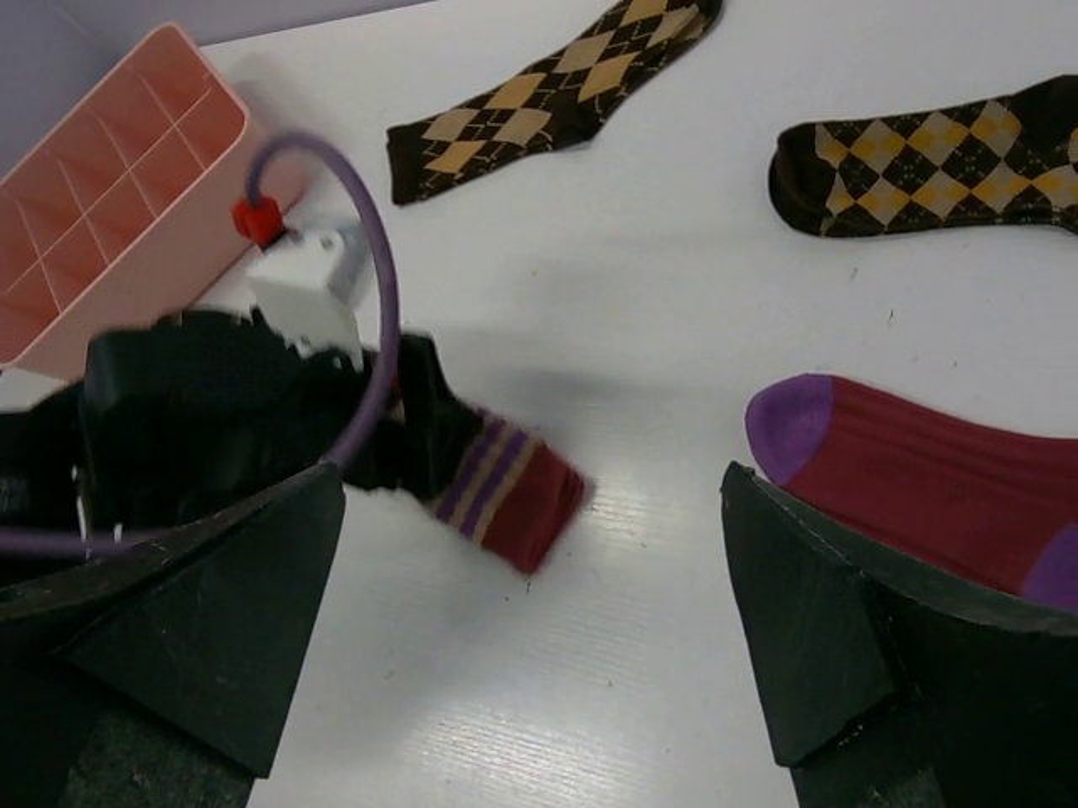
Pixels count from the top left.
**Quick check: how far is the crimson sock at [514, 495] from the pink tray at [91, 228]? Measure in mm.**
about 489 millimetres

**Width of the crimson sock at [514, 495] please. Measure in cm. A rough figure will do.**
about 8 centimetres

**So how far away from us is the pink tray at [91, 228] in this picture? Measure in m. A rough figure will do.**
about 0.60 metres

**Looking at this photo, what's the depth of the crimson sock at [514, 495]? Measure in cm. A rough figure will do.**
about 41 centimetres

